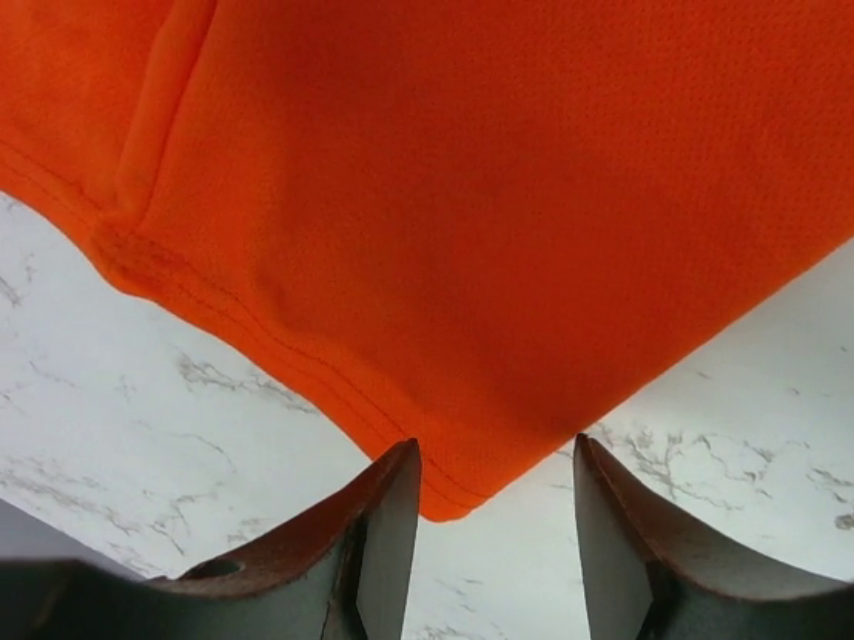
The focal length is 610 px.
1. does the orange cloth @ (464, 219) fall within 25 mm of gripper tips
No.
